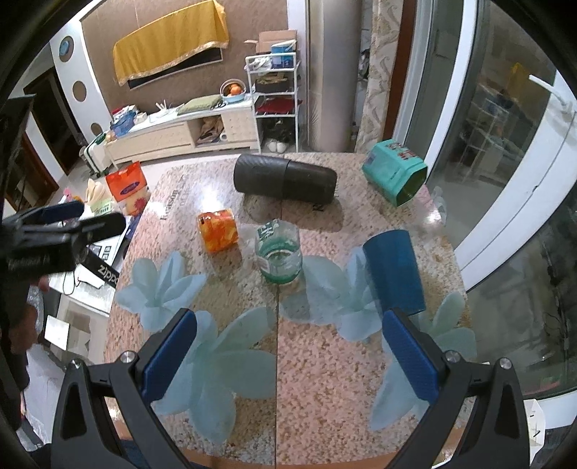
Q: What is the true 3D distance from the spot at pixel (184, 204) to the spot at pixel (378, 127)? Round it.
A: 1.4 meters.
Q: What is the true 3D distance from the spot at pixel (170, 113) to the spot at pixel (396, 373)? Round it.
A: 2.2 meters.
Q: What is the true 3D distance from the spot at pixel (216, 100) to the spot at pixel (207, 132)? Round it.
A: 0.4 meters.
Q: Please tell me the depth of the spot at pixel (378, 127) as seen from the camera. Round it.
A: 1.3 meters.
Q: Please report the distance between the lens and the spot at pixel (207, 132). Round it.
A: 1.7 meters.
